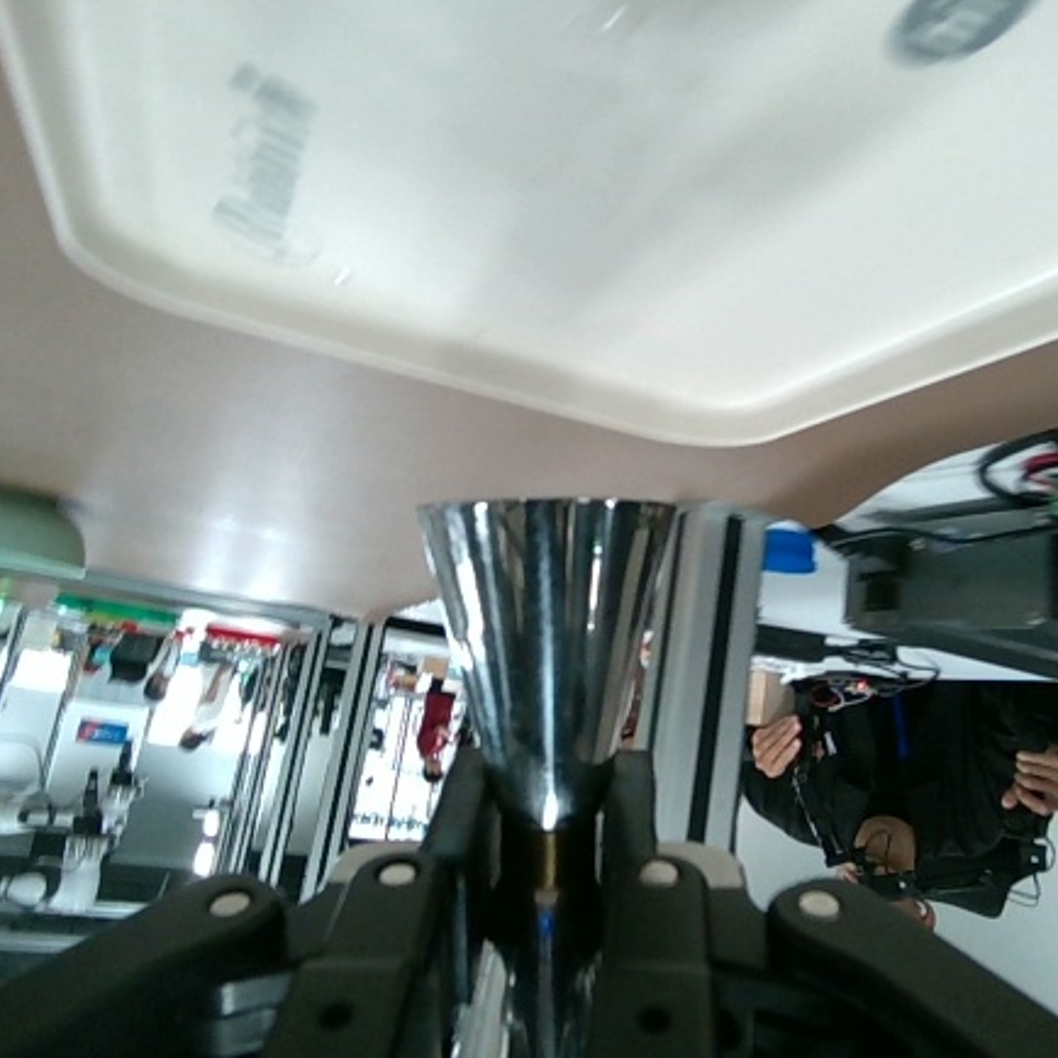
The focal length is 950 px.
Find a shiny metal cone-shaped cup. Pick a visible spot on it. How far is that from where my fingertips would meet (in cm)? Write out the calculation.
Where the fingertips would meet: pixel (550, 840), depth: about 16.4 cm
Shiny metal cone-shaped cup: pixel (544, 581), depth: about 12.9 cm
Ahead = object depth - fingertip depth = 12.9 - 16.4 = -3.5 cm
Right of the fingertips: about 0.1 cm
Down from the fingertips: about -4.9 cm
Straight-line distance = sqrt(ahead^2 + right^2 + down^2) = sqrt((-3.5)^2 + 0.1^2 + (-4.9)^2) = 6.0 cm
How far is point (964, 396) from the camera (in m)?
0.292
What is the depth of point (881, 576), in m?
0.483
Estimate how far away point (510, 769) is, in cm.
13.5
